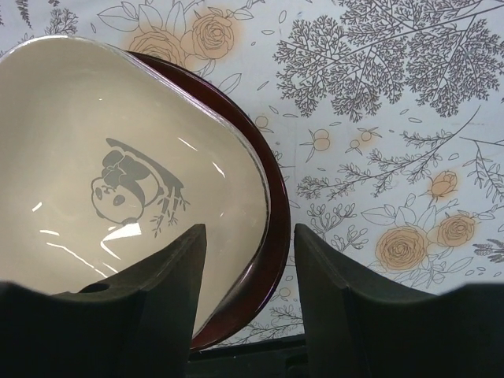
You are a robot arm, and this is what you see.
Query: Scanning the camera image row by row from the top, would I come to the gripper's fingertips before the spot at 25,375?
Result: Yes.
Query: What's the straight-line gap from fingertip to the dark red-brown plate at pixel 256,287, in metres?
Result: 0.066 m from the fingertips.
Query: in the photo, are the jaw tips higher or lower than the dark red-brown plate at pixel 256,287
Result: In the photo, the jaw tips appear higher than the dark red-brown plate at pixel 256,287.
